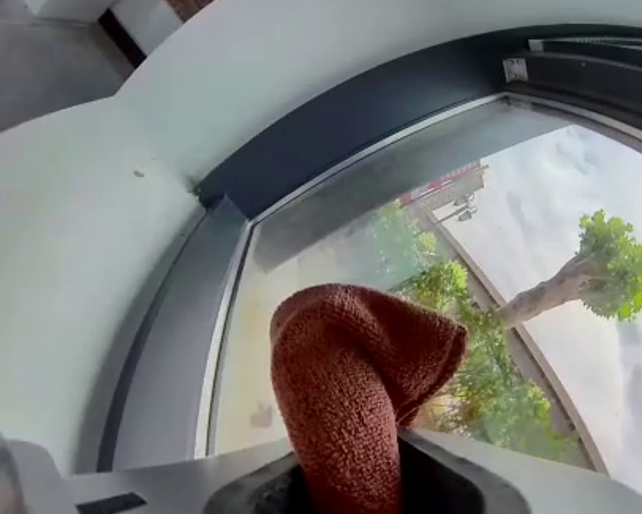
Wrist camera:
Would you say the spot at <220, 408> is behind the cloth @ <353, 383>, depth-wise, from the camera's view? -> Yep.
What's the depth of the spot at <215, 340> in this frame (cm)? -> Roughly 26.5 centimeters from the viewpoint.
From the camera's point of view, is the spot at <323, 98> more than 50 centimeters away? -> Nope.
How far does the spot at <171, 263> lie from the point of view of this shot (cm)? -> The camera is 33.9 centimeters from the spot at <171, 263>.
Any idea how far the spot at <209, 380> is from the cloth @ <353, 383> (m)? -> ~0.216 meters
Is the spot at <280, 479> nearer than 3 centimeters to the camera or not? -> Nope.
